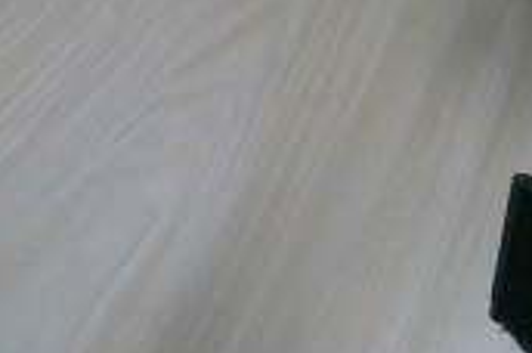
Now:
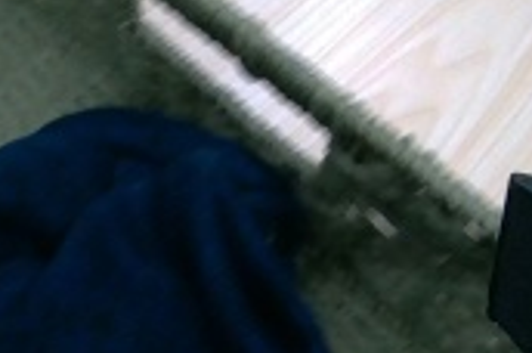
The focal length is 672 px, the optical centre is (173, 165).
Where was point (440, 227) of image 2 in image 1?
out of view
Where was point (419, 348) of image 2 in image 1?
out of view
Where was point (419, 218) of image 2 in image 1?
out of view
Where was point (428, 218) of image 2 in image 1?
out of view
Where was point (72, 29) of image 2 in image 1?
out of view
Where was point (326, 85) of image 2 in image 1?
out of view
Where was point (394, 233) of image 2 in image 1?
out of view
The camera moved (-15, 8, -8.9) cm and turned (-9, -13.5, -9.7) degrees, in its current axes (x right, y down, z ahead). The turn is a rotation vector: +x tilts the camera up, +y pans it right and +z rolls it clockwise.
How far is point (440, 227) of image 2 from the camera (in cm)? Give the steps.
In image 1: out of view, so can't triangulate
Depth by eye ≈ 16.9 cm
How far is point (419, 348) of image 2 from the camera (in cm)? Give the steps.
In image 1: out of view, so can't triangulate
Depth by eye ≈ 24.7 cm
